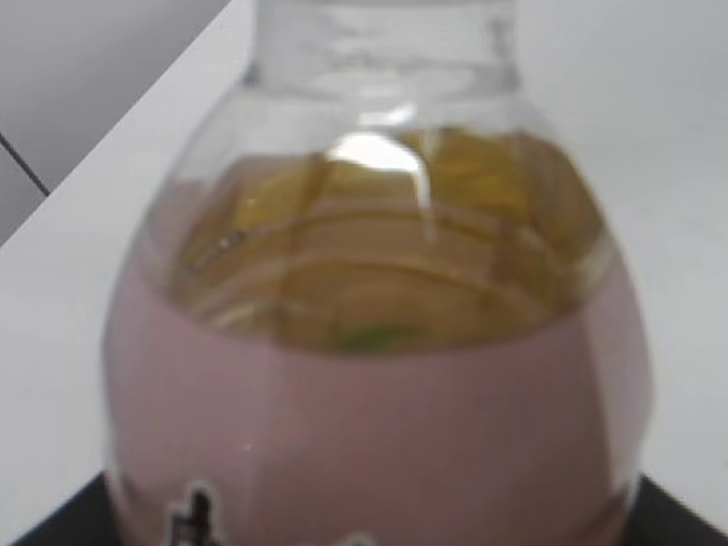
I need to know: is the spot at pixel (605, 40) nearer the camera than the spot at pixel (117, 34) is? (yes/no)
Yes.
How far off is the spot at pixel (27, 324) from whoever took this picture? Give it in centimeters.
35.9
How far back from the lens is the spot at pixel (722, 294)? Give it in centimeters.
24.3
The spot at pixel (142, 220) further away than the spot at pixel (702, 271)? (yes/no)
Yes.
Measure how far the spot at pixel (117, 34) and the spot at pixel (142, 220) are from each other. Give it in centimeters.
23.4
